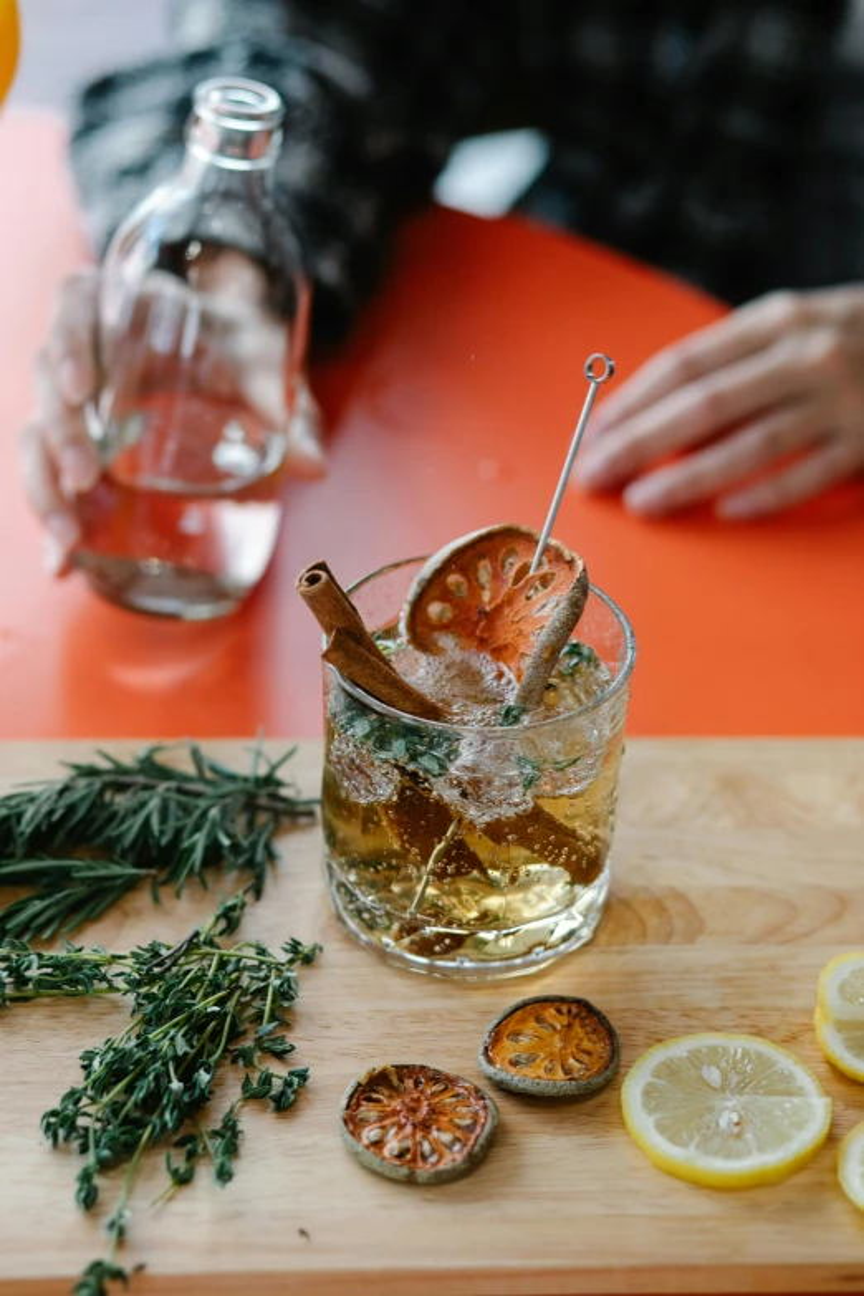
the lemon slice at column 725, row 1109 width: 5.1 centimetres
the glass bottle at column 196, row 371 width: 6.3 centimetres
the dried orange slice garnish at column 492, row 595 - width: 5.0 centimetres
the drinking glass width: 7.5 centimetres
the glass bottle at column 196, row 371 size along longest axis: 17.5 centimetres
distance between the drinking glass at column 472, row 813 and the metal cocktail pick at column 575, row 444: 9.7 centimetres
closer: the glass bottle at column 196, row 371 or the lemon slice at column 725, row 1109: the lemon slice
